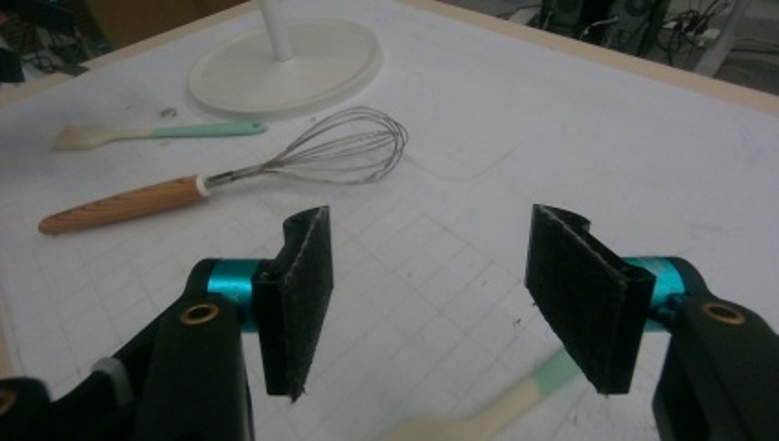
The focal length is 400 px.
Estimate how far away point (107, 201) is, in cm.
28.4
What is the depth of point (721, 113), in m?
0.321
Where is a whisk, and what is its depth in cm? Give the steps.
Position in the image: (348, 151)
Endpoints: (40, 225), (407, 133)
Size in the image = √((407 − 40)² + (225 − 133)²) = 378 px
Actual size ≈ 28.2 cm
Distance from the camera = focal length × actual size / size in the image = 400 × 28.2 / 378 = 29.8 cm
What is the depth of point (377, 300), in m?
0.232
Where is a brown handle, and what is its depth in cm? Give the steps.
Position in the image: (179, 192)
Endpoints: (38, 228), (201, 187)
Size in the image = √((201 − 38)² + (228 − 187)²) = 168 px
Actual size ≈ 12.0 cm
Distance from the camera = focal length × actual size / size in the image = 400 × 12.0 / 168 = 28.6 cm
